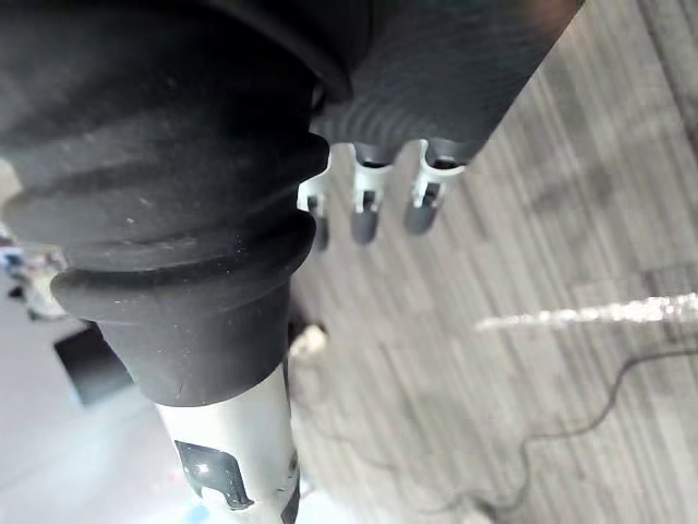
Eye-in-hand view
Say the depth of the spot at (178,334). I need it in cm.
About 6.3 centimetres from the camera.
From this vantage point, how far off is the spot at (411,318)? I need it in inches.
That's 43.6 inches.
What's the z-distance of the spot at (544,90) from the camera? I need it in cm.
61.1 centimetres.
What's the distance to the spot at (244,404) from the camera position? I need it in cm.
Depth: 7.9 centimetres.
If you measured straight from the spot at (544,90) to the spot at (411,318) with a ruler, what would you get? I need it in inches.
~27.9 inches
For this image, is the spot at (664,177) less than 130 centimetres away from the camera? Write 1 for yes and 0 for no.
1
